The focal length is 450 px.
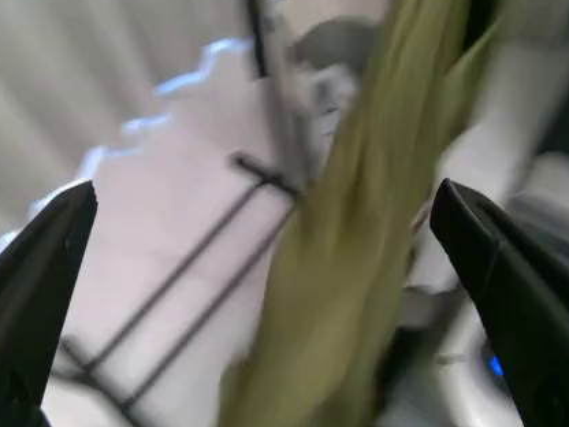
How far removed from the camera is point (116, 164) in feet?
4.554

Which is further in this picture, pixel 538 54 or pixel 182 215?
pixel 538 54

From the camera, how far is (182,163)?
1373 mm

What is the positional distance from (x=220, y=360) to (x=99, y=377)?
30.8 centimetres

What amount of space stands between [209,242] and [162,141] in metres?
0.423

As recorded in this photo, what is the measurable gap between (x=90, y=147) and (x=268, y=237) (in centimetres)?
65.9

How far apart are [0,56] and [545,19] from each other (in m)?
1.538

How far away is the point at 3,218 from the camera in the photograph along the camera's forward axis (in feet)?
3.953

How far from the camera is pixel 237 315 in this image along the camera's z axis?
1116mm

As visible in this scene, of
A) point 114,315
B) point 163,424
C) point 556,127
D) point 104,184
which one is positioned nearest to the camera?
point 556,127

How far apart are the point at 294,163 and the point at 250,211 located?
0.620ft

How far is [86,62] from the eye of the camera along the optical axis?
1163 millimetres

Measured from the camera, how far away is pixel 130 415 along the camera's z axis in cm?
98.9

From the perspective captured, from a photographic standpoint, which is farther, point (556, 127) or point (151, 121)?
point (151, 121)

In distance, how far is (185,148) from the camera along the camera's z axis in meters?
1.405

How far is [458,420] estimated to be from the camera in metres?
0.344

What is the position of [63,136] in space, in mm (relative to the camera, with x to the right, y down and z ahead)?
(-657, -230, 1246)

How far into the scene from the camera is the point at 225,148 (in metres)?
1.391

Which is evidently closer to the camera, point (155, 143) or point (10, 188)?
point (10, 188)

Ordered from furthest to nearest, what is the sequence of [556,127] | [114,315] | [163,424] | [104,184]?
[104,184]
[114,315]
[163,424]
[556,127]

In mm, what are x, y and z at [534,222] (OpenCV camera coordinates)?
(217, 8, 419)

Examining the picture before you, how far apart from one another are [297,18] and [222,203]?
1.755 feet

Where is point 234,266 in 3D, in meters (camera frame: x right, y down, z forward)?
(-0.136, 0.141, 1.184)
